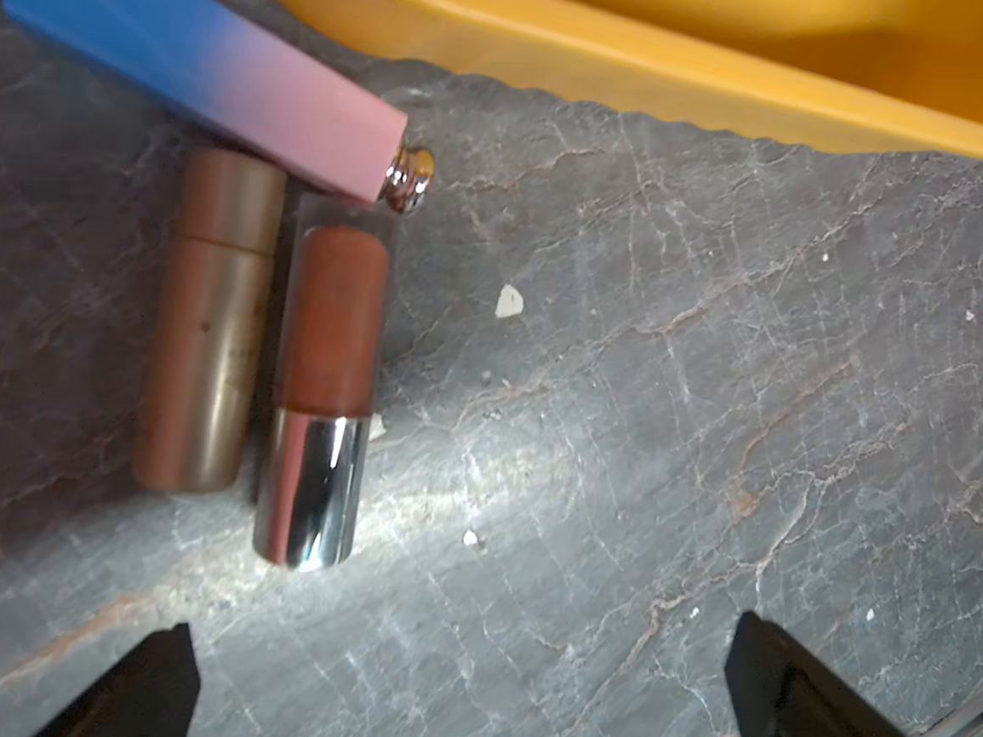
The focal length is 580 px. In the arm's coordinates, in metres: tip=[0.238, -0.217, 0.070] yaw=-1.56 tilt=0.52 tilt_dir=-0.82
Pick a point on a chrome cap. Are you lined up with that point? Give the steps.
Chrome cap: pixel (317, 491)
Going straight down, the gripper lands at: (371, 504)
Offset right in the picture: about -0.018 m
Offset up in the picture: about 0.014 m
Picture right, in the arm's axes = (cos(yaw), sin(yaw)) = (cos(-1.56), sin(-1.56)) = (0.011, -1.000)
Picture up, in the arm's axes = (-sin(yaw), cos(yaw)) = (1.000, 0.011)
Move = offset right * picture right + offset up * picture up = -0.018 * (0.011, -1.000) + 0.014 * (1.000, 0.011) = (0.014, 0.018) m
New position = tip + move = (0.238, -0.217) + (0.014, 0.018) = (0.252, -0.199) m
Distance to move = sqrt(0.014^2 + 0.018^2) = 0.023 m
Lined up (within 0.02 m)? 0.023 >= 0.02, so no
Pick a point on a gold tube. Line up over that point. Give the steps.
Gold tube: pixel (209, 326)
Going straight down, the gripper lands at: (371, 504)
Offset right in the picture: about -0.036 m
Offset up in the picture: about 0.048 m
Picture right, in the arm's axes = (cos(yaw), sin(yaw)) = (cos(-1.56), sin(-1.56)) = (0.011, -1.000)
Picture up, in the arm's axes = (-sin(yaw), cos(yaw)) = (1.000, 0.011)
Move = offset right * picture right + offset up * picture up = -0.036 * (0.011, -1.000) + 0.048 * (1.000, 0.011) = (0.048, 0.037) m
New position = tip + move = (0.238, -0.217) + (0.048, 0.037) = (0.286, -0.180) m
Distance to move = sqrt(0.048^2 + 0.037^2) = 0.061 m
Lined up already (within 0.02 m)? 0.061 >= 0.02, so no
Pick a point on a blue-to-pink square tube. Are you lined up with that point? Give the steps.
Blue-to-pink square tube: pixel (205, 59)
Going straight down, the gripper lands at: (371, 504)
Offset right in the picture: about -0.035 m
Offset up in the picture: about 0.095 m
Picture right, in the arm's axes = (cos(yaw), sin(yaw)) = (cos(-1.56), sin(-1.56)) = (0.011, -1.000)
Picture up, in the arm's axes = (-sin(yaw), cos(yaw)) = (1.000, 0.011)
Move = offset right * picture right + offset up * picture up = -0.035 * (0.011, -1.000) + 0.095 * (1.000, 0.011) = (0.095, 0.036) m
New position = tip + move = (0.238, -0.217) + (0.095, 0.036) = (0.333, -0.181) m
Distance to move = sqrt(0.095^2 + 0.036^2) = 0.102 m
Lined up (within 0.02 m)? 0.102 >= 0.02, so no
